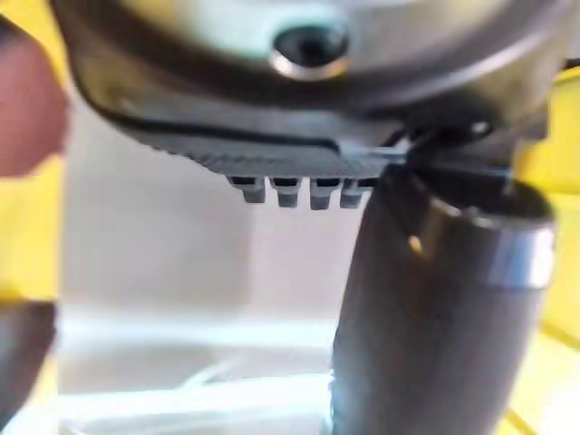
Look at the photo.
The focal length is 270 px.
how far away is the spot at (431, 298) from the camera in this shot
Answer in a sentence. I'd estimate 43 mm.
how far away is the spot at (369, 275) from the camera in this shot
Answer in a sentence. I'd estimate 56 mm.
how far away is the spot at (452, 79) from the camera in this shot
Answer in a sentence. I'd estimate 39 mm.
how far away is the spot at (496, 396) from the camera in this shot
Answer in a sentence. I'd estimate 46 mm.
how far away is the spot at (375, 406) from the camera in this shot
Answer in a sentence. I'd estimate 61 mm.
